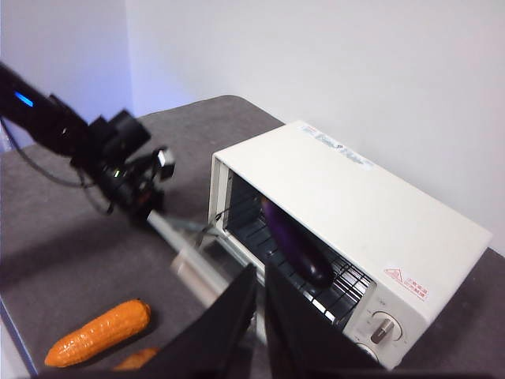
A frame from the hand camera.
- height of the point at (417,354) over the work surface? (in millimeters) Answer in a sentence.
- Measured up from the work surface, the point at (417,354) is at 0 millimeters.
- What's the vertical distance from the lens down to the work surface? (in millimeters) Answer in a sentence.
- The lens's height over the work surface is 511 millimeters.
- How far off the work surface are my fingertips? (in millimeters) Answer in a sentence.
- To bring its tips level with the work surface, the hand must descend 411 millimeters.
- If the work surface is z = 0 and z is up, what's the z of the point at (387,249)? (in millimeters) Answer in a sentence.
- The point at (387,249) is 202 millimeters above the work surface.
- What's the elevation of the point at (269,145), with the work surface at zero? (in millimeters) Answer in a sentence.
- Relative to the work surface, the height of the point at (269,145) is 199 millimeters.
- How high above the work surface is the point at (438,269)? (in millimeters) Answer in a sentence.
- Measured up from the work surface, the point at (438,269) is at 202 millimeters.
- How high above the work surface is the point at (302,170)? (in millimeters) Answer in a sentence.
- Relative to the work surface, the height of the point at (302,170) is 200 millimeters.
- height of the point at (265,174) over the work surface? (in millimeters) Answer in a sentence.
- Relative to the work surface, the height of the point at (265,174) is 200 millimeters.
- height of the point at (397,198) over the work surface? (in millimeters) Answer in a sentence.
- Measured up from the work surface, the point at (397,198) is at 201 millimeters.
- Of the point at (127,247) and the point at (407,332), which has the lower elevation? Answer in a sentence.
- Of the point at (127,247) and the point at (407,332), the point at (127,247) is lower.
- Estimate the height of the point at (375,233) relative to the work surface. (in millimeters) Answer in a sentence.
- Relative to the work surface, the height of the point at (375,233) is 202 millimeters.
